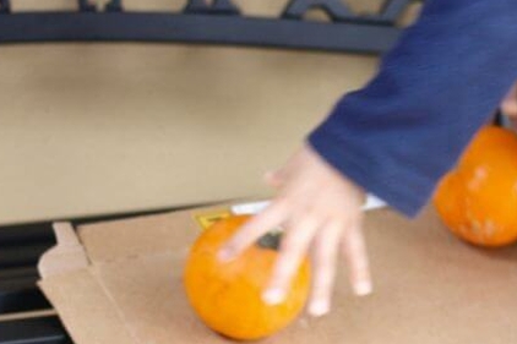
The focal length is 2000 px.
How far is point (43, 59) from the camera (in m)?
1.94
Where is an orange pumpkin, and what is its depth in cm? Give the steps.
Position in the image: (239, 285)
Edge pixels: (192, 246), (288, 323)
Span in the image = sqrt((288 - 192)^2 + (323 - 246)^2) = 123 px
Physical span: about 9.0 cm
Distance = focal length * physical span / span in the image = 2000 * 9.0 / 123 = 146.3 cm
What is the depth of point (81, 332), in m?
1.49
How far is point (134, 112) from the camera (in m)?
2.00
